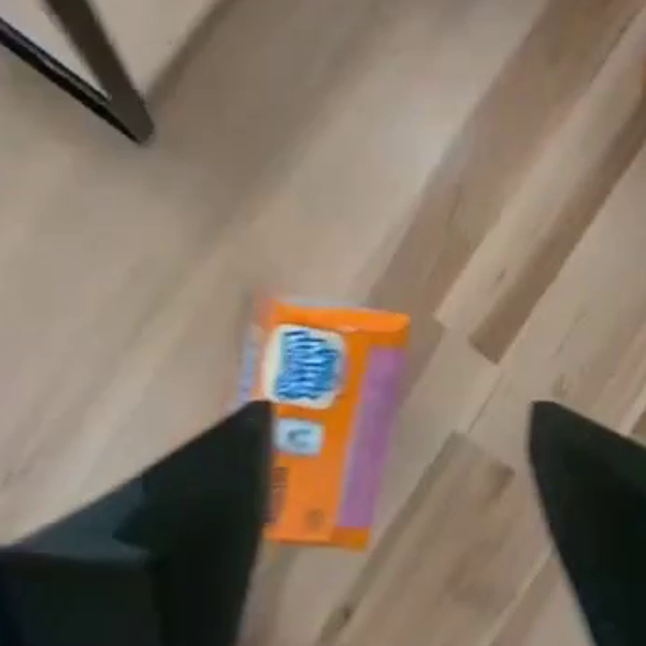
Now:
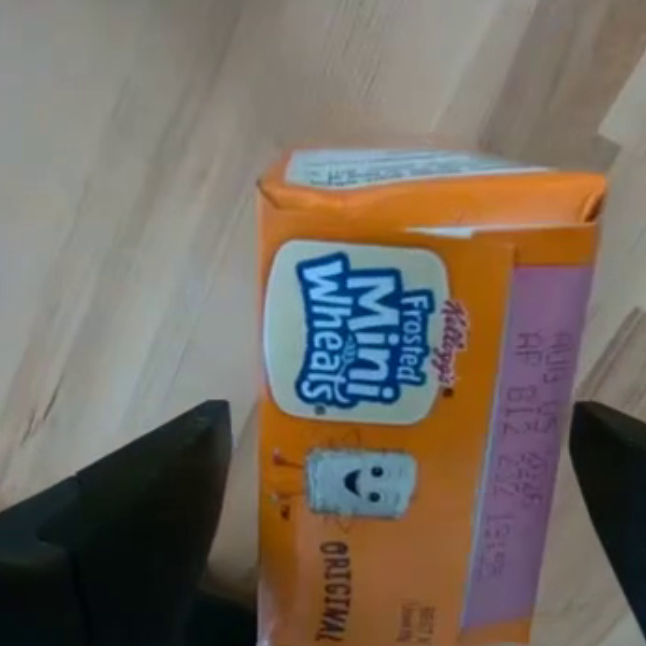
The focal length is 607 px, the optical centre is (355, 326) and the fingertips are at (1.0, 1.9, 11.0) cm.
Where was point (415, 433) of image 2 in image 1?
[324, 413]
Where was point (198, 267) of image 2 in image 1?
[165, 369]
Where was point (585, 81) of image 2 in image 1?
[427, 290]
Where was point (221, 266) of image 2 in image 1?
[182, 368]
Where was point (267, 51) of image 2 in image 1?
[243, 243]
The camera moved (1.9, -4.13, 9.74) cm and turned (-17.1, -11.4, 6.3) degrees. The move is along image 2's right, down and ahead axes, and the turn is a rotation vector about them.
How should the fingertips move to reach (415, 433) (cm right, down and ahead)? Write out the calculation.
Same point in image 1: (324, 413)
Lens distortion: small
Corrected for the turn = (324, 413) rotated by (17.1, 11.4, -6.3) degrees = (446, 226)
Parallax in y = 226 - 433 = -207 px
Pixels from centre = 226 - 326 = -100 px
Depth = (focal length * move down - pixels from centre * move ahead) / parallax = (607 * (-4.13) - (-100) * 9.74) / (-207) = (-2506.91 - (-974)) / (-207) = -1532.91 / (-207) = 7.4 cm
Right of the camera = (x - centre x) * depth / focal length = (415 - 355) * 7.4 / 607 = 0.7 cm
Down from the camera = (y - centre y) * depth / focal length = (433 - 326) * 7.4 / 607 = 1.3 cm
From the fingertips = (right, down, depth) - fingertips = (0.7, 1.3, 7.4) - (1.0, 1.9, 11.0) = (-0.3, -0.6, -3.6) cm
If I closed now, would that point be between the fingertips? maybe
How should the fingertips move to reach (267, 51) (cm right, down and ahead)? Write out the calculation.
Same point in image 1: (243, 243)
Lens distortion: small
Corrected for the turn = (243, 243) rotated by (17.1, 11.4, -6.3) degrees = (342, 55)
Parallax in x = 342 - 267 = 75 px
Pixels from centre = 342 - 355 = -13 px
Depth = (focal length * move right - pixels from centre * move ahead) / parallax = (607 * 1.9 - (-13) * 9.74) / 75 = (1153.3 - (-126.62)) / 75 = 1279.92 / 75 = 17.1 cm
Right of the camera = (x - centre x) * depth / focal length = (267 - 355) * 17.1 / 607 = -2.5 cm
Down from the camera = (y - centre y) * depth / focal length = (51 - 326) * 17.1 / 607 = -7.7 cm
From the fingertips = (right, down, depth) - fingertips = (-2.5, -7.7, 17.1) - (1.0, 1.9, 11.0) = (-3.5, -9.6, 6.1) cm
If I closed now, would that point be between the fingertips? no
